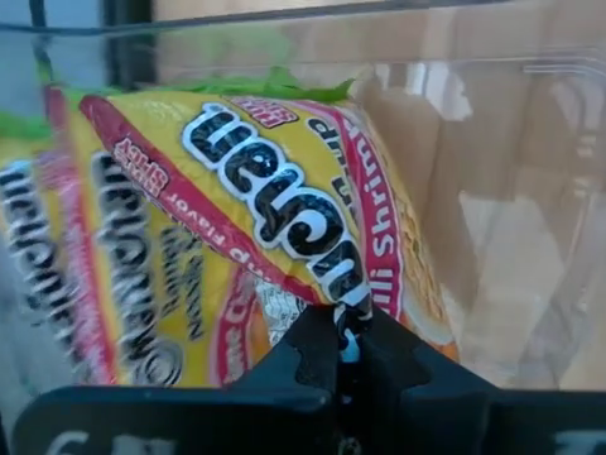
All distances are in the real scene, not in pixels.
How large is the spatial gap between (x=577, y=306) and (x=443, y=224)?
0.222 ft

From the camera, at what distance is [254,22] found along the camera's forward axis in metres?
0.205

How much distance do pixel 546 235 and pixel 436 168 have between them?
55mm

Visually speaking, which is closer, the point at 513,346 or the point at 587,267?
the point at 587,267

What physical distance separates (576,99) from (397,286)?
0.119m

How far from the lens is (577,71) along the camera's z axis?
159 millimetres

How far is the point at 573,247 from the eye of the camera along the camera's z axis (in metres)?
0.176

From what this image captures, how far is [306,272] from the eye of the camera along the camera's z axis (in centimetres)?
8.9

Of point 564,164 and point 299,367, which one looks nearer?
point 299,367

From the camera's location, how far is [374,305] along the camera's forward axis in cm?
9.6

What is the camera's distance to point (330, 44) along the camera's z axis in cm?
19.4

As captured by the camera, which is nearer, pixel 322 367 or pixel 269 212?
pixel 322 367

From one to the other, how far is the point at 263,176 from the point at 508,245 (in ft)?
0.465

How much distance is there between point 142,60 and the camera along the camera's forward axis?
239 mm

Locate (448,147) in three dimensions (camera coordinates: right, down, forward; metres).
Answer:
(0.066, -0.036, 0.186)

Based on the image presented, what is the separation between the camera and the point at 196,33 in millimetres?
220

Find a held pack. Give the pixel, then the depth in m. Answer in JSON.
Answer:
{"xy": [255, 240], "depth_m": 0.090}

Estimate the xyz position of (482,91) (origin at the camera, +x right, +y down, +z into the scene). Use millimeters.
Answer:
(76, -57, 174)
